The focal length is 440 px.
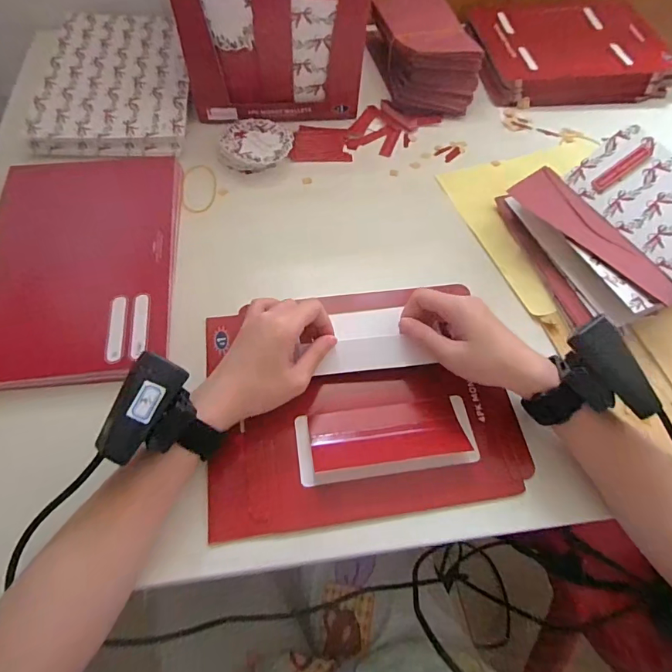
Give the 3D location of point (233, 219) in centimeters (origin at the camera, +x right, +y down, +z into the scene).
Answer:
(-11.2, -12.7, 48.2)

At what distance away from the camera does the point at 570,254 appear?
42.5cm

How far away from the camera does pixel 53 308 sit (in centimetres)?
42.0

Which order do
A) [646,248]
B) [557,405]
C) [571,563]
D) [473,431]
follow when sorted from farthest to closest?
[571,563]
[646,248]
[473,431]
[557,405]

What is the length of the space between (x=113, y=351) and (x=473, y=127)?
0.507 meters

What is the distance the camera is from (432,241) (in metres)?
0.484

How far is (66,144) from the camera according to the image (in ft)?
1.686

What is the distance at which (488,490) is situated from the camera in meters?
0.354

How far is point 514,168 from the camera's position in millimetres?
539

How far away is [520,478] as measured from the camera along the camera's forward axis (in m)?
0.354

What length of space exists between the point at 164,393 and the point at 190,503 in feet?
0.326

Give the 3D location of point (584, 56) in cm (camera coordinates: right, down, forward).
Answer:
(35.1, -39.6, 62.2)

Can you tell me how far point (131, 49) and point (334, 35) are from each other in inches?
11.34

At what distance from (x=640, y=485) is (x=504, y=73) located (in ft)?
1.750

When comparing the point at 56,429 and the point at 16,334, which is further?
the point at 56,429

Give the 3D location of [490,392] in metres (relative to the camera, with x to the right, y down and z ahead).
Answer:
(0.136, 0.049, 0.388)

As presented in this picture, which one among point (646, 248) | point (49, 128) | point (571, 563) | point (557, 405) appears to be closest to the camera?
point (557, 405)

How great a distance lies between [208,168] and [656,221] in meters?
0.481

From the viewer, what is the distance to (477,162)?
1.788 feet

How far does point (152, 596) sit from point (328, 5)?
640 millimetres

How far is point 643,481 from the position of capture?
12.46 inches

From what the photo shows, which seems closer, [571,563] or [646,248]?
[646,248]

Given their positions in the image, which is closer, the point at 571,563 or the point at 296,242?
the point at 296,242
